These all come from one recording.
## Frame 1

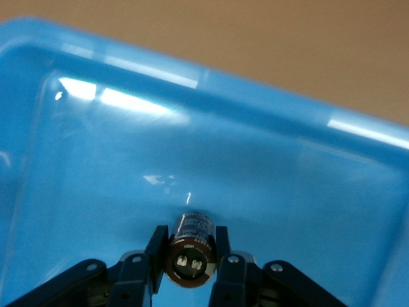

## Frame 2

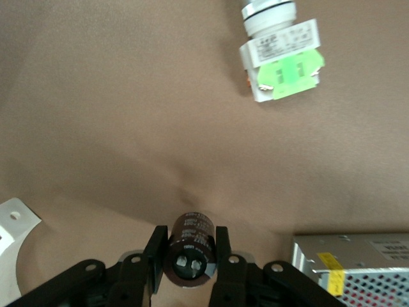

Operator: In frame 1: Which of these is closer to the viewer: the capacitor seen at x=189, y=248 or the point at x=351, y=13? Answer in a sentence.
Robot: From the camera's viewpoint, the closer of the capacitor seen at x=189, y=248 and the point at x=351, y=13 is the capacitor seen at x=189, y=248.
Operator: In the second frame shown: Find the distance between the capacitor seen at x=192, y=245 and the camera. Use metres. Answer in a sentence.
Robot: The capacitor seen at x=192, y=245 appears at a camera distance of 0.136 m.
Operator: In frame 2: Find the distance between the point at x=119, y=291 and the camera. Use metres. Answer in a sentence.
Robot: The camera is separated from the point at x=119, y=291 by 0.088 m.
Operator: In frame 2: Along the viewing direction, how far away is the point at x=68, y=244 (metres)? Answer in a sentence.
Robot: The camera is separated from the point at x=68, y=244 by 0.191 m.
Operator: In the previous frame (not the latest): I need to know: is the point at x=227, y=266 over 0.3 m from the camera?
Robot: no
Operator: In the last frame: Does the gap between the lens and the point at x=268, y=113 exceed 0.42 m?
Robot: no
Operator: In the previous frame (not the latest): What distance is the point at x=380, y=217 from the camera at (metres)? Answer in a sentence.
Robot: The range from the camera to the point at x=380, y=217 is 0.187 m.
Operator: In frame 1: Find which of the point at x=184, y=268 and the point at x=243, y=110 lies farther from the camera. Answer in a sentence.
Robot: Seen from the camera, of the point at x=184, y=268 and the point at x=243, y=110 the further one is the point at x=243, y=110.
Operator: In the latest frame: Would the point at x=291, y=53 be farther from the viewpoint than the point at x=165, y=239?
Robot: no
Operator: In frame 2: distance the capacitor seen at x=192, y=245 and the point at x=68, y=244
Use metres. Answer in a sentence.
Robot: As the crow flies, the capacitor seen at x=192, y=245 to the point at x=68, y=244 is 0.116 m.
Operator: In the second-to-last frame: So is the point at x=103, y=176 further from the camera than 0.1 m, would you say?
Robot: yes
